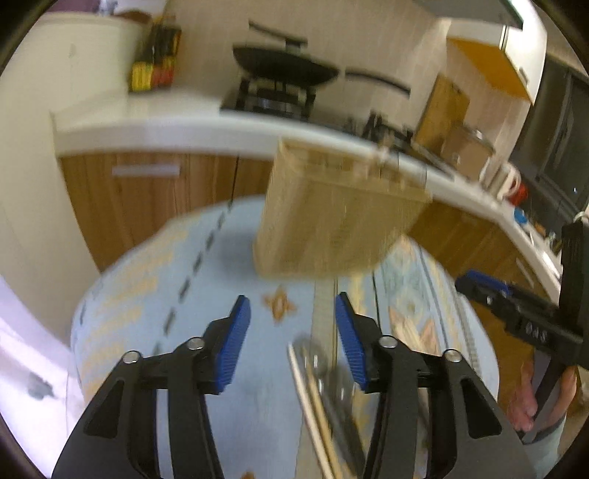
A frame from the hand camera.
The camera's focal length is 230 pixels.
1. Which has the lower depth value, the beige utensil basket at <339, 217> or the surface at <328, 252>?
The beige utensil basket at <339, 217>
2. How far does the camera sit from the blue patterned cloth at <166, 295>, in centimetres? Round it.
21 centimetres
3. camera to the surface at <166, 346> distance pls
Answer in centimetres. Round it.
17 centimetres
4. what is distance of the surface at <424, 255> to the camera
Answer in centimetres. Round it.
41 centimetres
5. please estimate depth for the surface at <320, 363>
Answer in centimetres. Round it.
21 centimetres
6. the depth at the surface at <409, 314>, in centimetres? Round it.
29 centimetres
